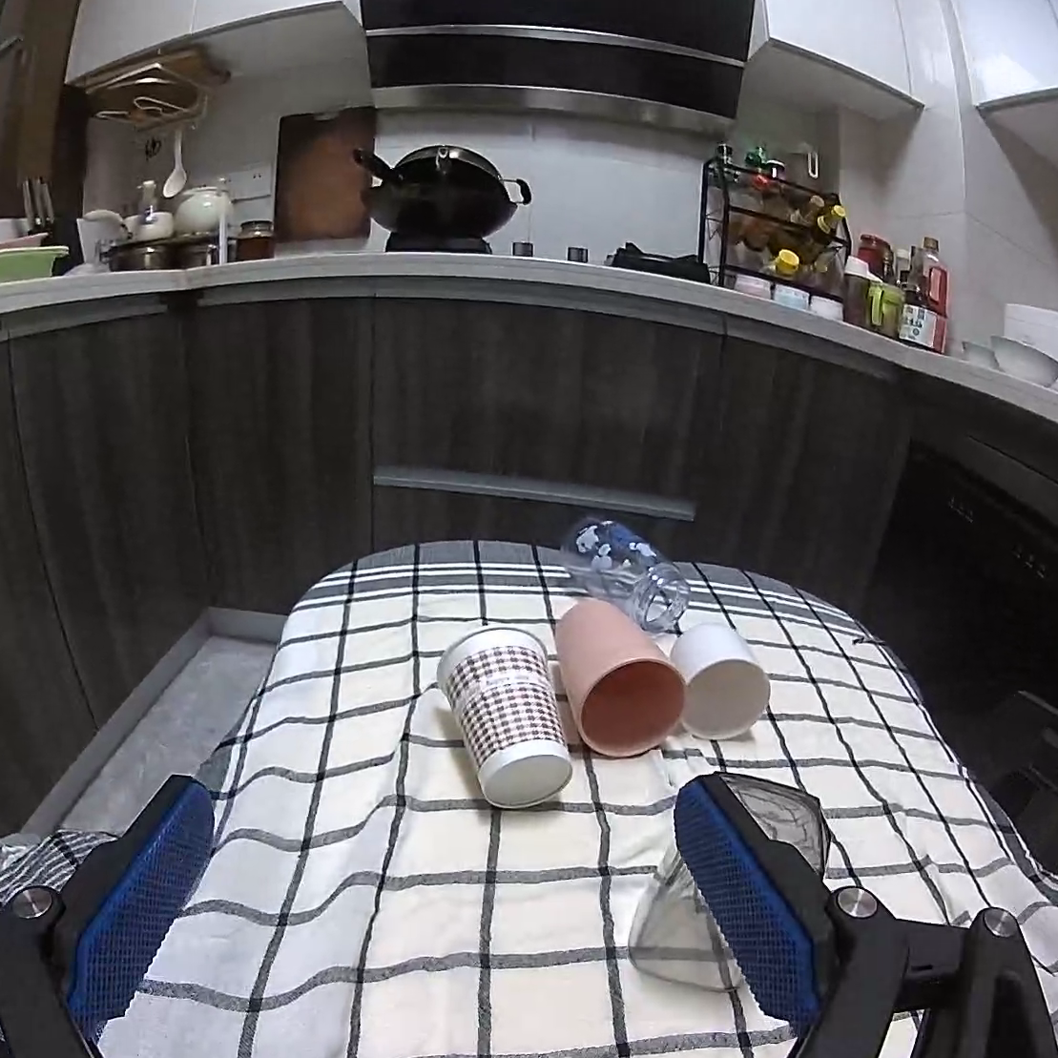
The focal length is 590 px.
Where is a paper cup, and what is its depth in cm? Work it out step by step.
Position in the image: (495, 674)
Opposite edges: (476, 631), (545, 798)
Apparent span = √((545 − 476)² + (798 − 631)²) = 181 px
Real span ≈ 10.6 cm
Depth = focal length × real span ÷ apparent span = 590 × 10.6 ÷ 181 = 34.6 cm
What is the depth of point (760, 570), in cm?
99.9
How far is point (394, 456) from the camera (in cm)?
101.5
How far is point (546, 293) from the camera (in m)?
0.828
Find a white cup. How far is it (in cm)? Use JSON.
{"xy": [717, 664], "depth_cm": 34.9}
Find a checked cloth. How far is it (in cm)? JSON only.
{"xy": [394, 1001], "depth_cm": 21.2}
